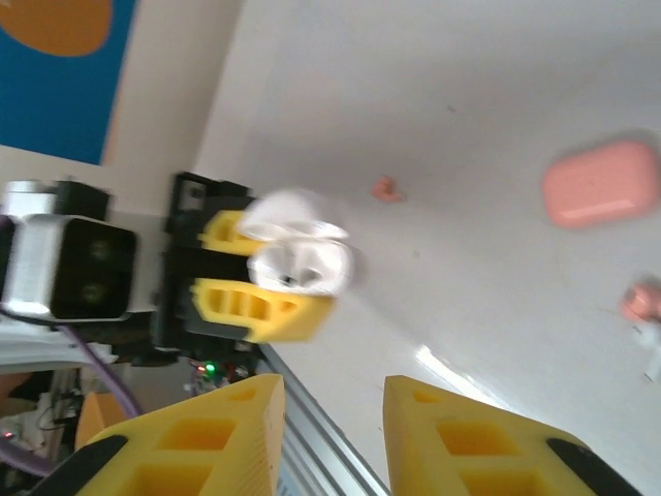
If I want the fingers aimed exactly at the salmon-pink charging case at pixel (x=606, y=183), how do I shift them without going forward (centimeters)?
15.8 to the right / 0.1 up

Tool tip moves 12 centimetres along its heading. Still short of the salmon-pink charging case at pixel (x=606, y=183) afterwards? Answer yes or no.
yes

